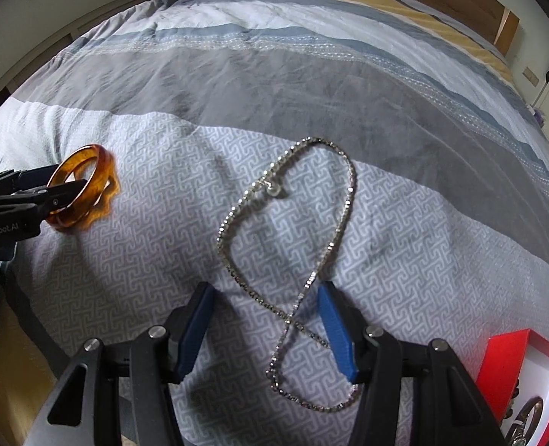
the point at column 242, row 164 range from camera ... 13 cm
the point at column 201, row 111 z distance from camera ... 16 cm
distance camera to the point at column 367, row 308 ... 10 cm
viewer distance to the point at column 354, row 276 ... 11 cm
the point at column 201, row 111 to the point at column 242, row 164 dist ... 7 cm
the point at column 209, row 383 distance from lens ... 8 cm
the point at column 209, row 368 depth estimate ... 8 cm
